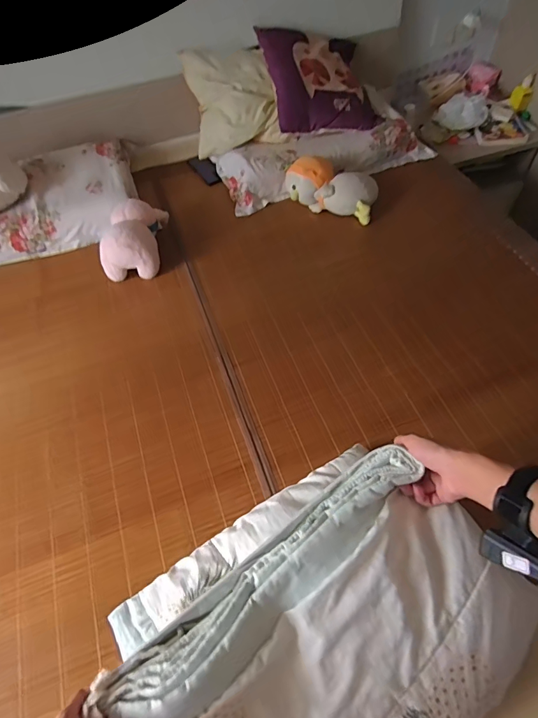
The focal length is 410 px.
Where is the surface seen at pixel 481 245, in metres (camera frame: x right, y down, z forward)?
(0.554, -0.295, 1.062)

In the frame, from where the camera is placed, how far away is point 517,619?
48.5cm

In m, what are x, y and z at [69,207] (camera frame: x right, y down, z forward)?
(-0.543, -0.413, 1.111)

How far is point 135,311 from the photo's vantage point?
3.305 ft

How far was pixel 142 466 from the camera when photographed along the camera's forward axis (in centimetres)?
78.2

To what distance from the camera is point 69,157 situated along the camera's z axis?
48.96 inches

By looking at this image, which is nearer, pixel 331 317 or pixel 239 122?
pixel 331 317

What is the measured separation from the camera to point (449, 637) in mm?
462

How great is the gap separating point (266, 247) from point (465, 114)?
1011 millimetres

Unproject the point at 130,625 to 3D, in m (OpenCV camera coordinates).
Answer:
(-0.202, 0.391, 0.596)

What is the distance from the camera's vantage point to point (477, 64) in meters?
1.656

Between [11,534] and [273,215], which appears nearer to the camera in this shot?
[11,534]

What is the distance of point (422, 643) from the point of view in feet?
1.494

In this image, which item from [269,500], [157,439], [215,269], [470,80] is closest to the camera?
[269,500]

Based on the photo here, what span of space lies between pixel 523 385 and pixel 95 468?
87.5cm

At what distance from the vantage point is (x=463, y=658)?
1.497 feet

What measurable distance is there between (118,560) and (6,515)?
0.749 feet

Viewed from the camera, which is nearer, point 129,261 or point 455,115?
point 129,261

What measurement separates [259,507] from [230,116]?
3.745 ft

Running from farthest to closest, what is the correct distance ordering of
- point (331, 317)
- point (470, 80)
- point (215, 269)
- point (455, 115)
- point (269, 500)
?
point (470, 80)
point (455, 115)
point (215, 269)
point (331, 317)
point (269, 500)

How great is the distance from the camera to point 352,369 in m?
0.886

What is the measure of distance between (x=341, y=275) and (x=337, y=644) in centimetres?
85.7

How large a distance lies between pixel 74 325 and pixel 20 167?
0.570 meters
